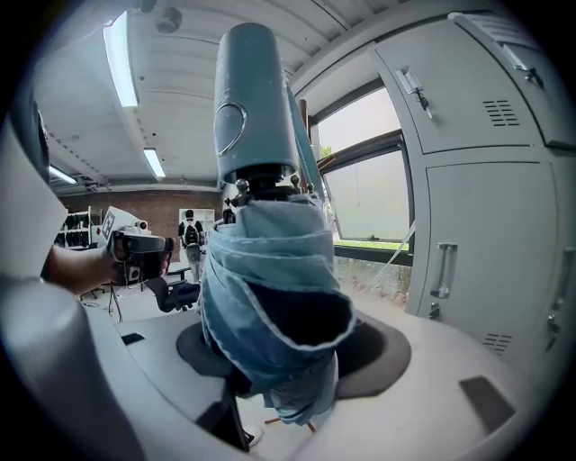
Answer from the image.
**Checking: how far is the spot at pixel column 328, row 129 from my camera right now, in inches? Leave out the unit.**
53.5

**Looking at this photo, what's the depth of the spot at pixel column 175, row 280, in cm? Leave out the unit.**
311.2

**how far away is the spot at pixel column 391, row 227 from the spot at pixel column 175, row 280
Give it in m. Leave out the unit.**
4.901

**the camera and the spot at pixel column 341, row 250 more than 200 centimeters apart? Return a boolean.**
false

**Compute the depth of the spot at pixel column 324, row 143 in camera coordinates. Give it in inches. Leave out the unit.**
56.6

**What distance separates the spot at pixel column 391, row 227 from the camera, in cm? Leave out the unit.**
110.3

